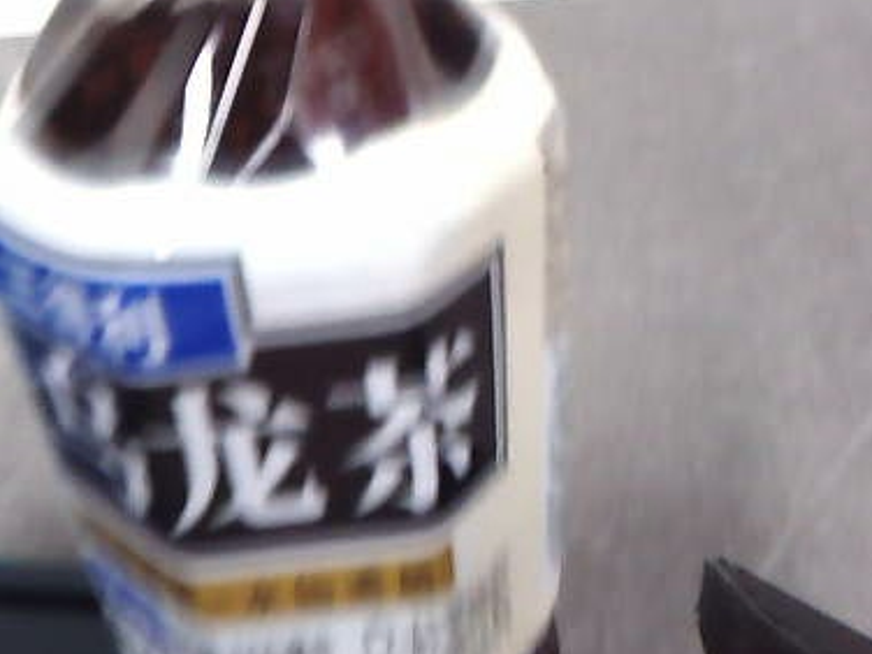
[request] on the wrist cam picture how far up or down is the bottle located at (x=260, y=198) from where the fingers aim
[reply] That's 50mm up, gripper frame.
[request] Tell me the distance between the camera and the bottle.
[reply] Looks like 99mm.
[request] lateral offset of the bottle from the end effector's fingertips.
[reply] 6mm to the left.
